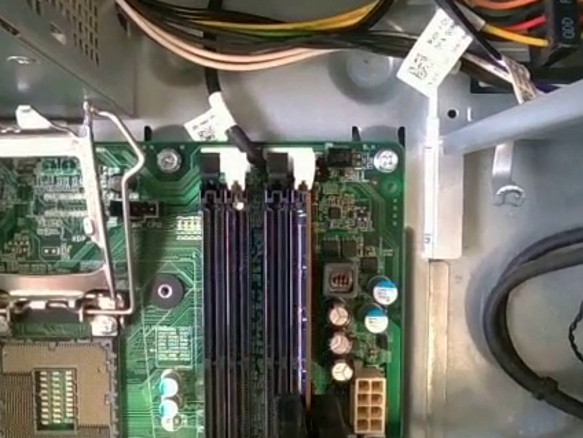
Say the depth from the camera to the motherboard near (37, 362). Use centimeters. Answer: About 17.8cm
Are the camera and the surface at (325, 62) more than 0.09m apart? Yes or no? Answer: Yes
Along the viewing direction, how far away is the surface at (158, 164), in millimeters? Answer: About 179mm
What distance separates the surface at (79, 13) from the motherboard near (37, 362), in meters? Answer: About 0.113m
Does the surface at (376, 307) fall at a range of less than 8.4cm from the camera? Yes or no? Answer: No
